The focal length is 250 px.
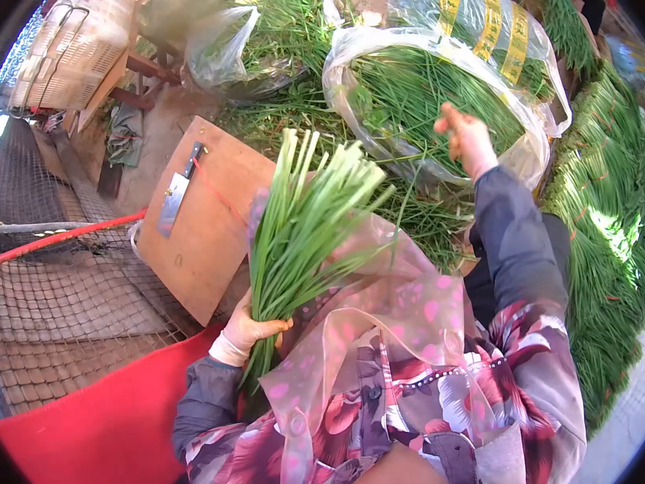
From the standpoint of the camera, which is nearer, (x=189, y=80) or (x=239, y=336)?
(x=239, y=336)

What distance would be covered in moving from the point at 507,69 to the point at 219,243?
95.4 cm

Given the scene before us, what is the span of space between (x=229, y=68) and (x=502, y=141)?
2.366ft

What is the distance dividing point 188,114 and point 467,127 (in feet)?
3.474

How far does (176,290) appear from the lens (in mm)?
594

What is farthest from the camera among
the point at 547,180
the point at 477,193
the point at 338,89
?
the point at 547,180

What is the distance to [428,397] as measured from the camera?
0.166 meters

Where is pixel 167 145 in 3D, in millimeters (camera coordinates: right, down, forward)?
(-702, -436, 896)

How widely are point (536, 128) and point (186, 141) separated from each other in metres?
0.912

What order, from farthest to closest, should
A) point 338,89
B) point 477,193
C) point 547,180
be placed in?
point 547,180, point 338,89, point 477,193

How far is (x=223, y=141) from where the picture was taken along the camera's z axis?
0.535 m

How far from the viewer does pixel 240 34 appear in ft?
1.385

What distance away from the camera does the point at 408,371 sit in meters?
0.199

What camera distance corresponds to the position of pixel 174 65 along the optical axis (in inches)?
35.54

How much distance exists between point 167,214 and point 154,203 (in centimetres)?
8.3

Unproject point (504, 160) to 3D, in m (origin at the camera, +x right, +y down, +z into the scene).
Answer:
(0.472, -0.212, 0.490)

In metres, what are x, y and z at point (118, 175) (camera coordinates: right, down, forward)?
(-1.130, -0.365, 0.988)

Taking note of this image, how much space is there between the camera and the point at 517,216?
0.232 metres

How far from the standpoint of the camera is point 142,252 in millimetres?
620

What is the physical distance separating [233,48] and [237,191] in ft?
1.213

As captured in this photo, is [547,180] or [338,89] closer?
[338,89]

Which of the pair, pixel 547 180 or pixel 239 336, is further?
pixel 547 180

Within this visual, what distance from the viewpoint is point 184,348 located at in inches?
19.02
